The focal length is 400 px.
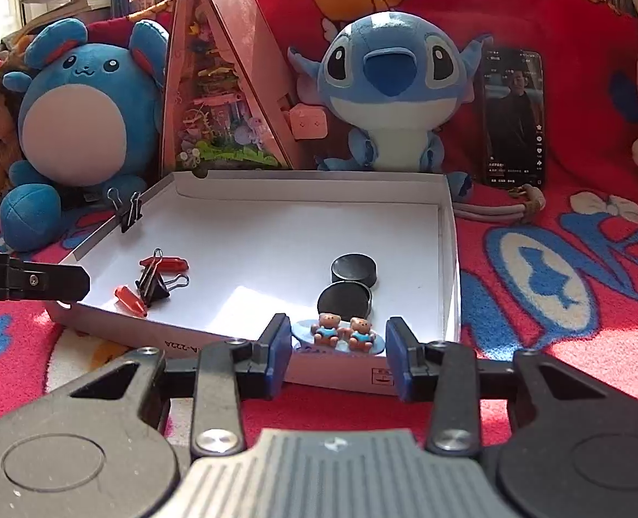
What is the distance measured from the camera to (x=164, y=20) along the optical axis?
41.3 cm

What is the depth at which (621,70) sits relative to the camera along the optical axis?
1.140ft

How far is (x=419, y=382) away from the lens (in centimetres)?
9.1

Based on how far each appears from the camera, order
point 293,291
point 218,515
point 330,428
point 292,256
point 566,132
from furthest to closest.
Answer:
1. point 566,132
2. point 292,256
3. point 293,291
4. point 330,428
5. point 218,515

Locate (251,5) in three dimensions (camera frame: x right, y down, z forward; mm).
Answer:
(-78, -279, 384)

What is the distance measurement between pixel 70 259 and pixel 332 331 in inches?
10.22

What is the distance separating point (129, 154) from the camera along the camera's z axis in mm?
421

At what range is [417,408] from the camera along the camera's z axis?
206 millimetres

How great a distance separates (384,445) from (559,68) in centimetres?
46.9

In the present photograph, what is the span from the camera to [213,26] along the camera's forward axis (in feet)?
1.093

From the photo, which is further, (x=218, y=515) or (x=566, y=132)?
(x=566, y=132)

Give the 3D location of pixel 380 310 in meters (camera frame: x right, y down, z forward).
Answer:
(0.041, 0.035, 0.272)

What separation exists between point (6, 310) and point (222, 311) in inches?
8.50

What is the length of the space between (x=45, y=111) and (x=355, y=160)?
36.0 centimetres

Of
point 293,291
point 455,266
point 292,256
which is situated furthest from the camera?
point 292,256

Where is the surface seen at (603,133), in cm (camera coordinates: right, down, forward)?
(33.4, -14.1, 37.4)

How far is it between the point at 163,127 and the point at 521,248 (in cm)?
38.1

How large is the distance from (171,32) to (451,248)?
13.10 inches

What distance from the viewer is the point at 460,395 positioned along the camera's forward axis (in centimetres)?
7.2

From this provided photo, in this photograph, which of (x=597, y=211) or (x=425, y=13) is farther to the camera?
(x=425, y=13)

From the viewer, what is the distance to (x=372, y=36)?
319mm

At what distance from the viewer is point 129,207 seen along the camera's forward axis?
0.358 meters
